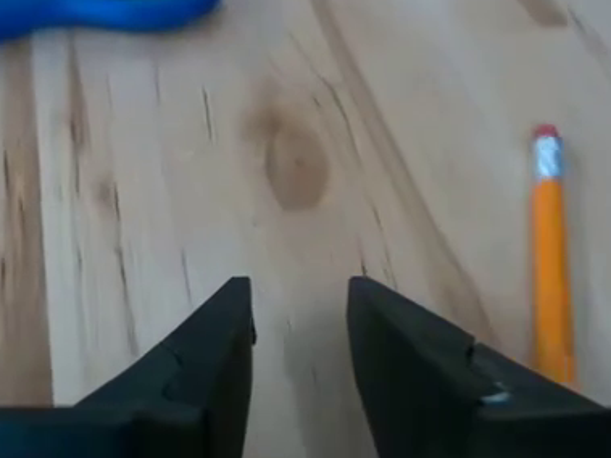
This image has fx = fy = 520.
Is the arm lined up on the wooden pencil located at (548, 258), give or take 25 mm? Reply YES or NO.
NO
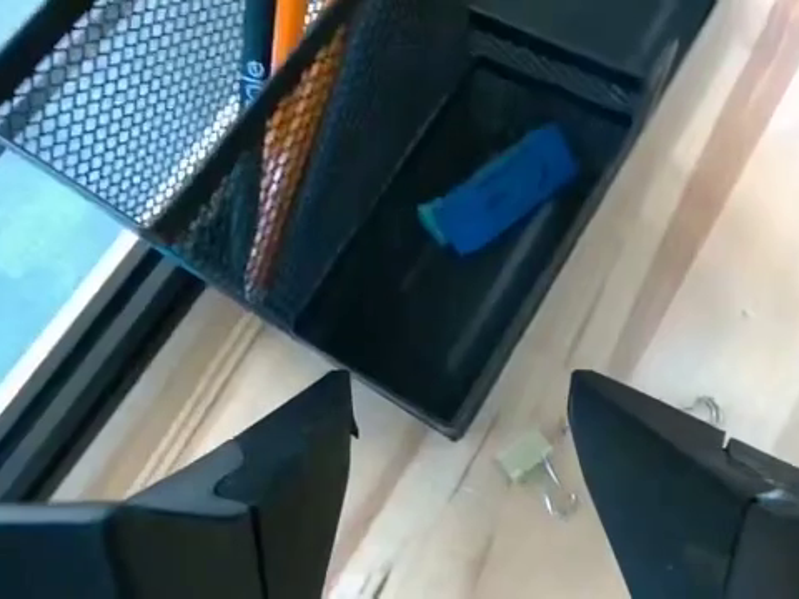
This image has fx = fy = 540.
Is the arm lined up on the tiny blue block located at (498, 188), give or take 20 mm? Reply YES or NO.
NO
